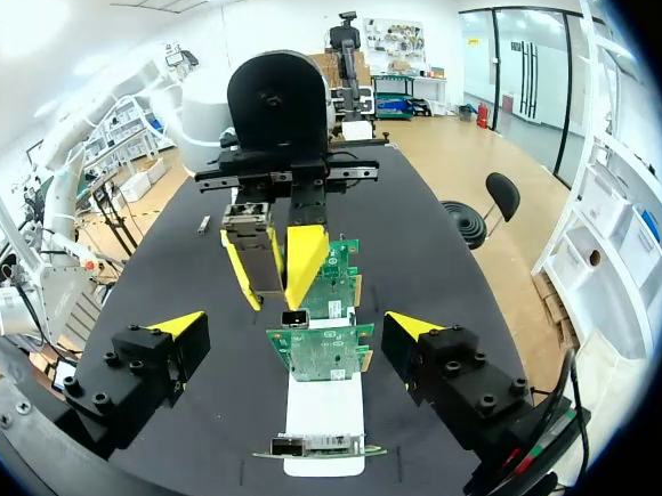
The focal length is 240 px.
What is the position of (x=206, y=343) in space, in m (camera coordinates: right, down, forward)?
(-0.056, 0.046, 0.094)

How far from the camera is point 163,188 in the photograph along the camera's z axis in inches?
93.08

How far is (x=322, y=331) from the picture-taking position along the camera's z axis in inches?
5.45

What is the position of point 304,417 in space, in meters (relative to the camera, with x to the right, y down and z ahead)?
(-0.022, 0.181, 0.208)

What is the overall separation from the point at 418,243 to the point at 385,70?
153.50 inches

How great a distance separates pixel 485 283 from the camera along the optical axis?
12.42 inches

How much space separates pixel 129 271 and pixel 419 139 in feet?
9.91

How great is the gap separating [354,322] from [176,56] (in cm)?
422.0

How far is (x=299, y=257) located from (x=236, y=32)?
3.94 meters

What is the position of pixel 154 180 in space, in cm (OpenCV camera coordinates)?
(-237.7, -89.3, 253.8)

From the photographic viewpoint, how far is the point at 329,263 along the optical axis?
8.14 inches

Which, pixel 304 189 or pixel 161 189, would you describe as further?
pixel 161 189

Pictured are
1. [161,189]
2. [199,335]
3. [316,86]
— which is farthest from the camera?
[161,189]

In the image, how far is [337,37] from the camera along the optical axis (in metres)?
1.52

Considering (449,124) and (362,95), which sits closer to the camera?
(362,95)

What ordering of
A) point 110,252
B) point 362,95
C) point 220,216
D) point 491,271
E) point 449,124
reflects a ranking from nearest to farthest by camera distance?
point 220,216, point 491,271, point 110,252, point 362,95, point 449,124

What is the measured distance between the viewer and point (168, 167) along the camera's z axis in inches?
113.71

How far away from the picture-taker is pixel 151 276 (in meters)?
0.36

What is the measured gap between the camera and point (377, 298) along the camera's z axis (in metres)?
0.32

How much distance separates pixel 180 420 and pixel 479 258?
153.4cm

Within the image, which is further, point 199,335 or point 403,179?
point 403,179

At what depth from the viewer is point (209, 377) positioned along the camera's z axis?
23.9 centimetres

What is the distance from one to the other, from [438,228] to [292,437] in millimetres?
394
